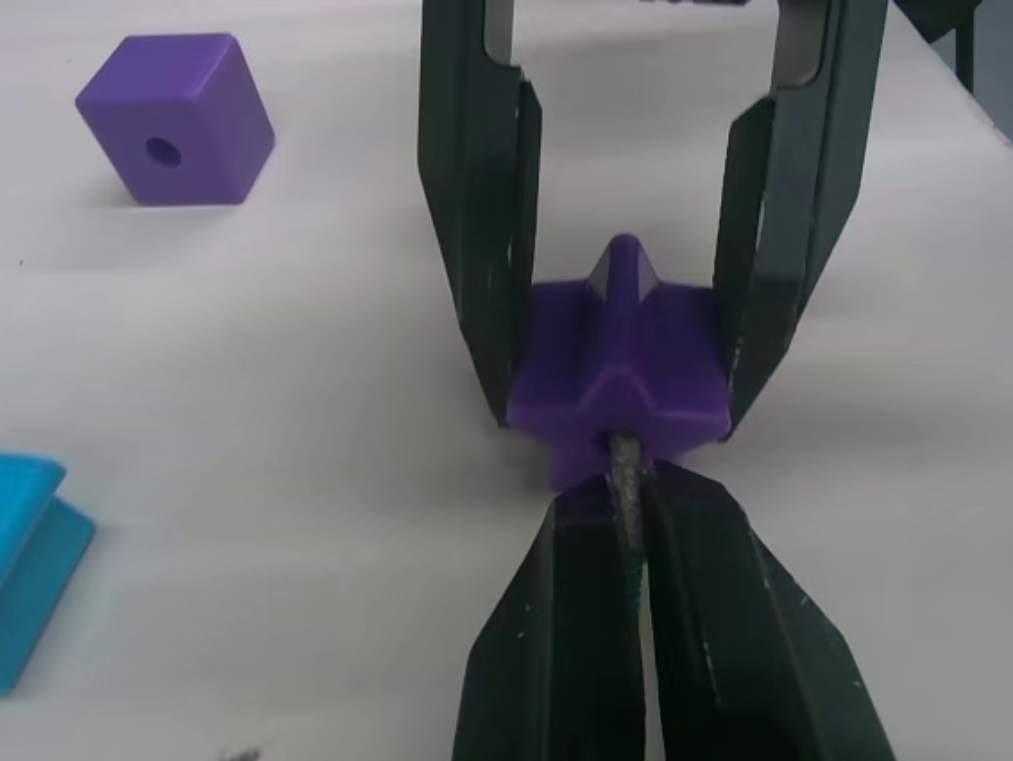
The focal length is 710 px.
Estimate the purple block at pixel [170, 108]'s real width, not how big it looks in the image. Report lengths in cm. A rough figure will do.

4 cm.

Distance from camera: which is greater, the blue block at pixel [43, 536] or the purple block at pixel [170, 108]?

The purple block.

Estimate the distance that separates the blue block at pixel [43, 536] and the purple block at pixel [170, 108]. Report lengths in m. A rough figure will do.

0.09 m.

